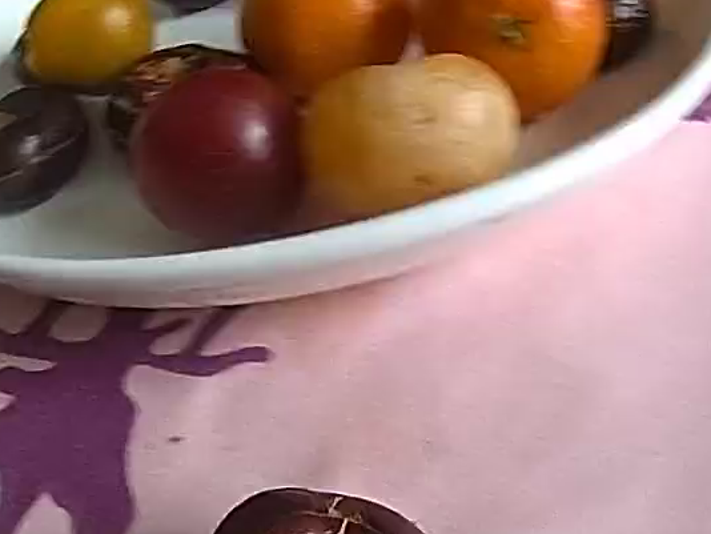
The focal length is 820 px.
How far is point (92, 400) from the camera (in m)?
0.173
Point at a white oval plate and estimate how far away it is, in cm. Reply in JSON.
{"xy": [69, 236], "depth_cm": 19.8}
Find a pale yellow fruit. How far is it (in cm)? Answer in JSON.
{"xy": [410, 133], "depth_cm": 14.7}
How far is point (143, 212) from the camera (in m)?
0.200
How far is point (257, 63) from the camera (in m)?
0.205
